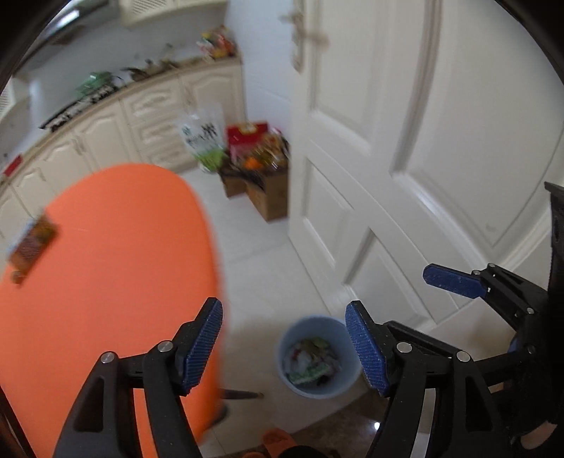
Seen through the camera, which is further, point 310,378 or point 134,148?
point 134,148

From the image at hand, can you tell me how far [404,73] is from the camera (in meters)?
0.206

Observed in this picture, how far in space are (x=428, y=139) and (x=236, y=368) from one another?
2.973 feet

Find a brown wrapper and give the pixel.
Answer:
(34, 243)

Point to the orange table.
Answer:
(106,282)

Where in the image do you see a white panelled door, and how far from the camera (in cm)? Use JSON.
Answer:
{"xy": [423, 141], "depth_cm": 24.0}

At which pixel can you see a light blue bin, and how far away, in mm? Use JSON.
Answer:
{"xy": [319, 356], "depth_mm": 736}

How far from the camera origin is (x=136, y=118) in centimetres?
108.3

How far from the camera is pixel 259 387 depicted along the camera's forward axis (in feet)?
2.350

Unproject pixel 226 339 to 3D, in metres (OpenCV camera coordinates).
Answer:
(-0.239, 0.400, 0.835)

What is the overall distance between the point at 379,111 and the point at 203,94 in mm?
1354

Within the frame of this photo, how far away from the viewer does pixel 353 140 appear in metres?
0.379

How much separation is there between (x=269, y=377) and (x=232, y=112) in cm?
157.6

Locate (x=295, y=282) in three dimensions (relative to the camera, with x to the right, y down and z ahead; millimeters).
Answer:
(52, 181, 999)

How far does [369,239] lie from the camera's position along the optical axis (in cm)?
44.4

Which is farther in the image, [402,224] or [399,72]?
[402,224]

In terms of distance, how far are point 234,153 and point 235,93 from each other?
49.4 cm

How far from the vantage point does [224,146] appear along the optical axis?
4.623ft

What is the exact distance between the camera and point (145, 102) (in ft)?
3.398

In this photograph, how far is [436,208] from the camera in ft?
0.856

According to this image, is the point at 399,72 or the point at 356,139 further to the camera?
the point at 356,139
